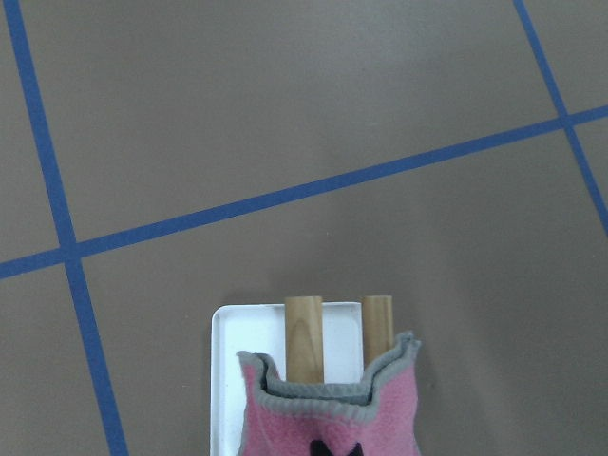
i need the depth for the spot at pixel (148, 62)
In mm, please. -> 317mm
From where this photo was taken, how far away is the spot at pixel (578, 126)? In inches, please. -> 14.9in
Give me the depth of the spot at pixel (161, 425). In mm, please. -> 276mm
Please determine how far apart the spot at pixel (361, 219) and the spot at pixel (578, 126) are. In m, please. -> 0.215m
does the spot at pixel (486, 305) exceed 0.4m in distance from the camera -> No
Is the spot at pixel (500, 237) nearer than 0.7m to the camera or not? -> Yes
